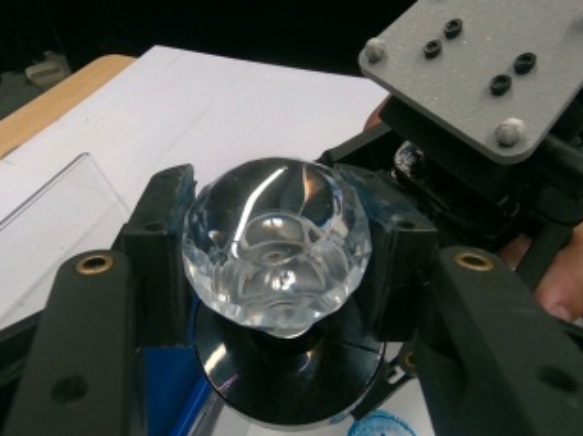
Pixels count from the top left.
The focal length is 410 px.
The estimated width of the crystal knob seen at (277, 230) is 0.04 m.
